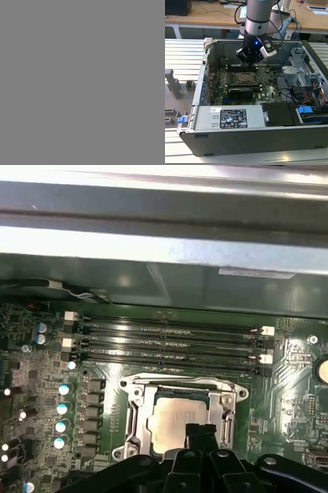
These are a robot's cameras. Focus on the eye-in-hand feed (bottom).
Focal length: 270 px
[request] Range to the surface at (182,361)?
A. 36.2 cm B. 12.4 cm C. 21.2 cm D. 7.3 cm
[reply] C
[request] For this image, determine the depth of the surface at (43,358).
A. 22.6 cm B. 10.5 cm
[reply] A
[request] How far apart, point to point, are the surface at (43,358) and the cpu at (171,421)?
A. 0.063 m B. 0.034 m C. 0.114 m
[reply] C
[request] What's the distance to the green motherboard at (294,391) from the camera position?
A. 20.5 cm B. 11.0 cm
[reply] A
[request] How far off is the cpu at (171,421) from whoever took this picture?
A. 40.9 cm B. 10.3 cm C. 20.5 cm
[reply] C
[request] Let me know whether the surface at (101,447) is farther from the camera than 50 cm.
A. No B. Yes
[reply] A
